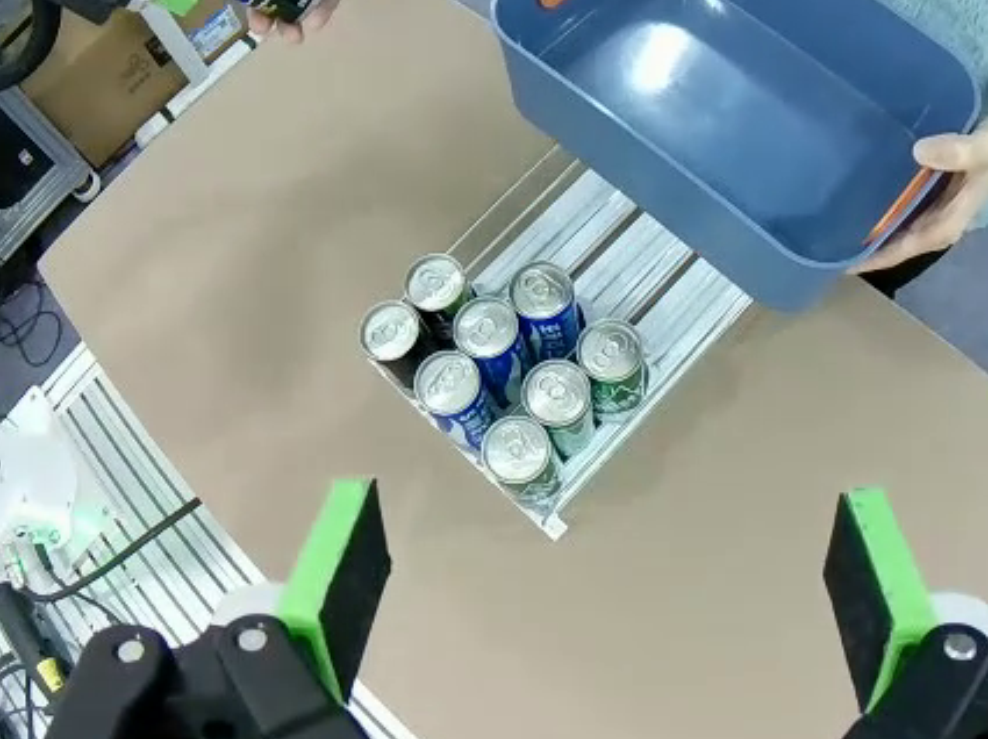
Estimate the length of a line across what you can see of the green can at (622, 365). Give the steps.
True size ≈ 4.4 cm
Opposite edges: (589, 374), (645, 360)
Apparent size = √((645 - 589)² + (374 - 360)²) = 58 px
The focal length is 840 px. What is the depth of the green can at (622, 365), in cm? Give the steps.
Distance from the camera = focal length × true size / apparent size = 840 × 4.4 / 58 = 63.7 cm
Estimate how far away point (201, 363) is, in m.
0.802
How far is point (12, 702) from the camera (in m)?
0.759
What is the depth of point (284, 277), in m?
0.836
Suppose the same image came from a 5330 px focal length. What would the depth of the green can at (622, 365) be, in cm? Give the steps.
Distance from the camera = focal length × true size / apparent size = 5330 × 4.4 / 58 = 404.3 cm
